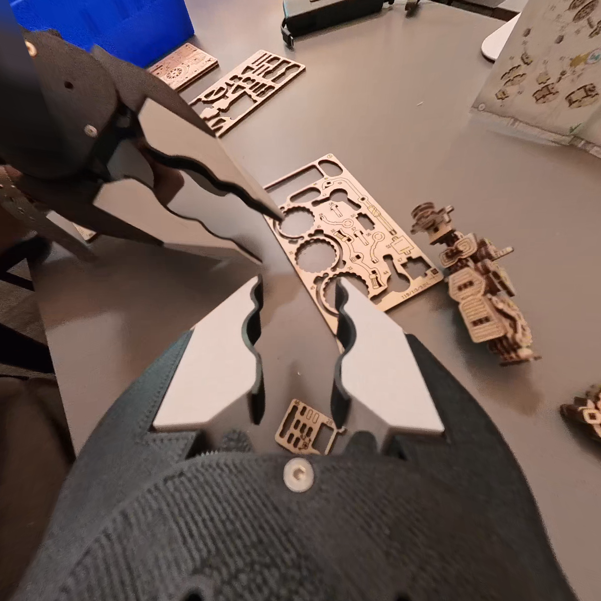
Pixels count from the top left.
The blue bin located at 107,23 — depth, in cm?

Maybe 33.8cm.

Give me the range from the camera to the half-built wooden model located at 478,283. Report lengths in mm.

About 142mm from the camera.

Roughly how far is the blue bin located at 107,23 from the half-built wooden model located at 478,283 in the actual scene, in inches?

Just about 21.5in.

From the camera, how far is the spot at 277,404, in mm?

The camera is 172mm from the spot at 277,404.

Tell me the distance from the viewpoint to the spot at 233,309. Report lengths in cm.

It's 10.3cm away.

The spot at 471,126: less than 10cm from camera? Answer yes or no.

no

